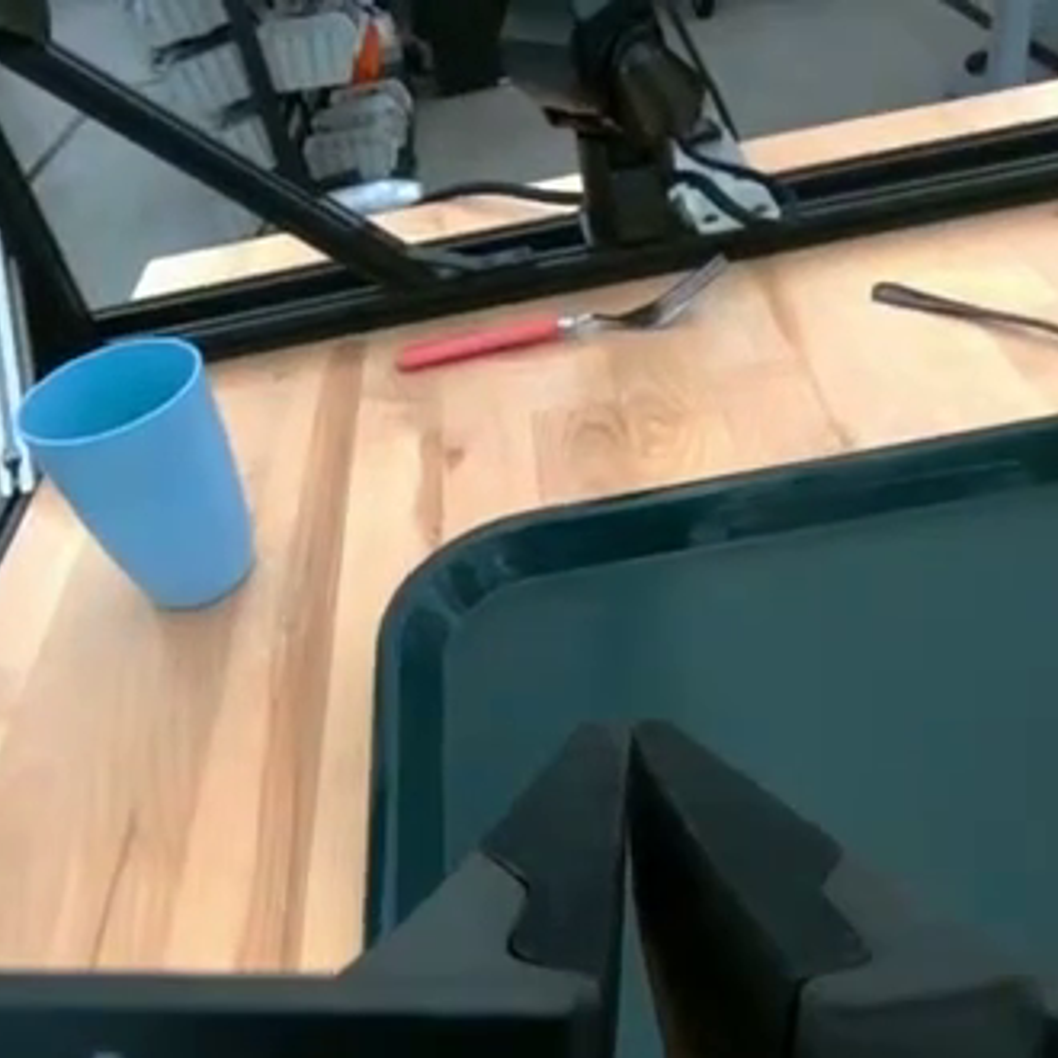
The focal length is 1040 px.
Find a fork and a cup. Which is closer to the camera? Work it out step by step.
Fork: at (537, 331), depth: about 58.2 cm
Cup: at (123, 434), depth: about 39.2 cm
Comparison: 39.2 < 58.2
Closer: cup
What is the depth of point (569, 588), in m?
0.421
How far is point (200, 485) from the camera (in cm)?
42.7
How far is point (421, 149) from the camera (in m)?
3.126
